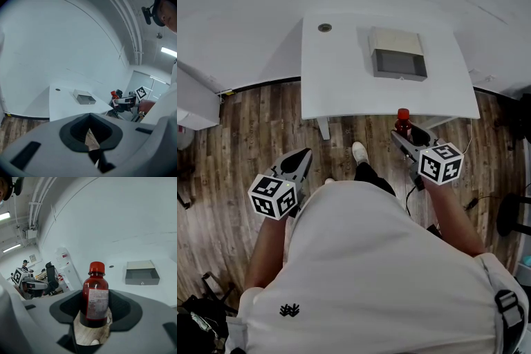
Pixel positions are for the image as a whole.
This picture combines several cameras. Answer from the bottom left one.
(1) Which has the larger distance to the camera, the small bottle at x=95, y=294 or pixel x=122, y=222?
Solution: Pixel x=122, y=222.
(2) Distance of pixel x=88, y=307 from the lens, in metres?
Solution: 0.077 metres.
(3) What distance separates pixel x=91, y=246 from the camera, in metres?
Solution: 0.857 metres.
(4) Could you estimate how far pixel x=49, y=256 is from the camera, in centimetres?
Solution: 228.2 centimetres.
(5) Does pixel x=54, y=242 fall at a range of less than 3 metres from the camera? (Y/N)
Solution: Y.
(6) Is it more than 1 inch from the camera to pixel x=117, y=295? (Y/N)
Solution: Y.
